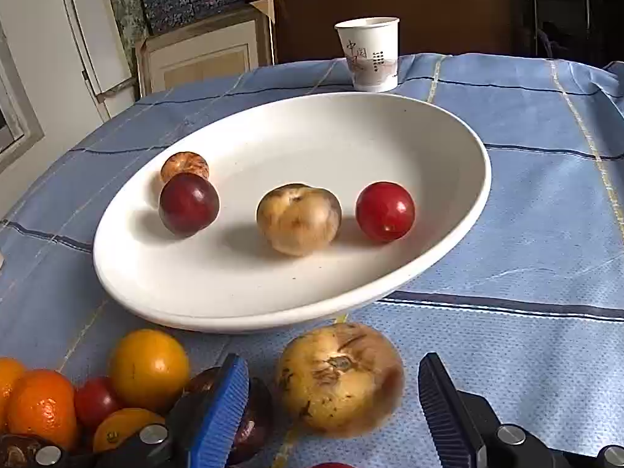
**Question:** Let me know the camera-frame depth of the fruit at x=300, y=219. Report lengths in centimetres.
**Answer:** 18.6 cm.

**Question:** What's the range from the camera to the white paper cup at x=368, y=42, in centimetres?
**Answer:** 36.2 cm.

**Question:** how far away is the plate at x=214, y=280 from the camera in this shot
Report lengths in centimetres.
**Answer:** 20.6 cm.

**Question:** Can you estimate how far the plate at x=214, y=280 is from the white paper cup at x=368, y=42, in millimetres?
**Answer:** 315 mm.

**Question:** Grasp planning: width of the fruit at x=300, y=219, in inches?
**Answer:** 1.6 in.

